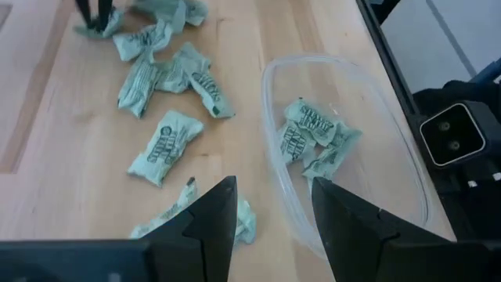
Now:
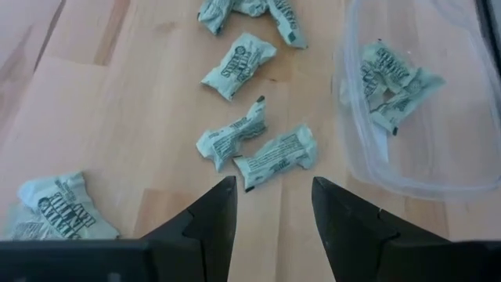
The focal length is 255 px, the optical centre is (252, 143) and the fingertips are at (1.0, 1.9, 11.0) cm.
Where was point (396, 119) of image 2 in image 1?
[329, 173]
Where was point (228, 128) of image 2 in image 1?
[159, 220]
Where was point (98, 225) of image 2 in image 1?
out of view
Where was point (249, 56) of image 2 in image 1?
[175, 136]
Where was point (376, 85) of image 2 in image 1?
[305, 143]
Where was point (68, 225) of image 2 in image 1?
out of view
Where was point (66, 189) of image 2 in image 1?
out of view
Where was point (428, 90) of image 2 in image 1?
[351, 141]
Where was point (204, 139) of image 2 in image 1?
[135, 234]
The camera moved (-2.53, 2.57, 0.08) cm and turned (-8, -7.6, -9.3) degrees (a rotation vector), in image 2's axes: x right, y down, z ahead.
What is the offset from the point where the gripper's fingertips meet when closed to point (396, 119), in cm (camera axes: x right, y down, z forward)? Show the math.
In image 1: (329, 173)
Lens distortion: small
With the camera's turn undone = (329, 173) rotated by (8, 7.6, 9.3) degrees = (363, 153)
Shift in y = 153 - 119 = 34 px
Pixels from centre = 153 - 143 = 10 px
Depth = (focal length · move down - pixels from centre · move ahead) / shift = (255 · 2.57 - 10 · 0.08) / 34 = (655.35 - 0.8) / 34 = 654.55 / 34 = 19.3 cm
Right of the camera ≈ 11.1 cm
Down from the camera ≈ -1.8 cm
Offset = (right, down, depth) - fingertips = (11.1, -1.8, 19.3) - (1.0, 1.9, 11.0) = (10.1, -3.7, 8.3) cm
Would closing now pinch that exact spot? no
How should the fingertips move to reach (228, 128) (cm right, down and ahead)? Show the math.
In image 1: (159, 220)
Lens distortion: small
With the camera's turn undone = (159, 220) rotated by (8, 7.6, 9.3) degrees = (190, 168)
Shift in y = 168 - 128 = 40 px
Pixels from centre = 168 - 143 = 25 px
Depth = (focal length · move down - pixels from centre · move ahead) / shift = (255 · 2.57 - 25 · 0.08) / 40 = (655.35 - 2) / 40 = 653.35 / 40 = 16.3 cm
Right of the camera = (x - centre x) · depth / focal length = (228 - 252) · 16.3 / 255 = -1.5 cm
Down from the camera = (y - centre y) · depth / focal length = (128 - 143) · 16.3 / 255 = -1.0 cm
Offset = (right, down, depth) - fingertips = (-1.5, -1.0, 16.3) - (1.0, 1.9, 11.0) = (-2.5, -2.9, 5.3) cm
Would closing now pinch that exact spot? no
